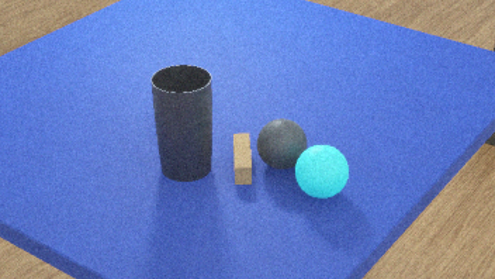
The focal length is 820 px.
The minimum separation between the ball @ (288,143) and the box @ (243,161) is 9 millimetres.
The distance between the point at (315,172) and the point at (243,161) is 109 millimetres.
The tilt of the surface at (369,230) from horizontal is 0°.
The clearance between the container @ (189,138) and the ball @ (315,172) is 116 millimetres.
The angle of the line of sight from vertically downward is 58°.
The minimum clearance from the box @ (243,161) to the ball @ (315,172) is 57 millimetres.
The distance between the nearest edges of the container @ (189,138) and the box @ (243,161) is 29 millimetres.
